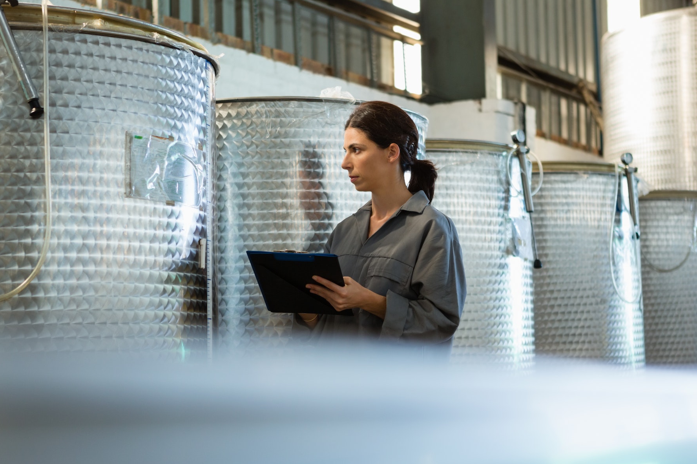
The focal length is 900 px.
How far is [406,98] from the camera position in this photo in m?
8.11

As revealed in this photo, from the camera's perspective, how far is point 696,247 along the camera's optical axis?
6.03 meters

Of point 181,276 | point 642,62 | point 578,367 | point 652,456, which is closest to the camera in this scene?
point 652,456

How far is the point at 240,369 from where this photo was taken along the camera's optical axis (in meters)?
2.90

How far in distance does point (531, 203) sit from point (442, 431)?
2251 millimetres

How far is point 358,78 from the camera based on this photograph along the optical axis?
815 centimetres

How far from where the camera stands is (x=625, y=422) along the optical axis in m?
2.10

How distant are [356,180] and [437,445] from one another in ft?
2.85

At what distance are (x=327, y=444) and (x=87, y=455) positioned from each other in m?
0.55

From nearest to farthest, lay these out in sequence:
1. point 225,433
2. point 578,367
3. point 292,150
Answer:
point 225,433, point 292,150, point 578,367

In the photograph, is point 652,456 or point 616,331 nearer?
point 652,456

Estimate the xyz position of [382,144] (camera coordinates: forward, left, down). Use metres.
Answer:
(2.45, -0.09, -0.24)

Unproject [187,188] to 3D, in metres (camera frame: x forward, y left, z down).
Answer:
(2.54, 0.46, -0.12)

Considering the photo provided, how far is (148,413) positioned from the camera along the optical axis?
2.29 meters

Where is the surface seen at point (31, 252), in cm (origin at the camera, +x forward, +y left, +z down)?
(223, 79, 5)

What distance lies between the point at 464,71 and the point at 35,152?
637 cm

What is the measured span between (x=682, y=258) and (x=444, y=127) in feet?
8.96

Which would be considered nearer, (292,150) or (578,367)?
(292,150)

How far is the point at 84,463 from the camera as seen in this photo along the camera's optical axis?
1.92 metres

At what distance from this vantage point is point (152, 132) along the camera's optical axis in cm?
244

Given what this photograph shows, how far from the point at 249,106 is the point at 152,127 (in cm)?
67

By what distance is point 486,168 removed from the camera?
13.2 feet
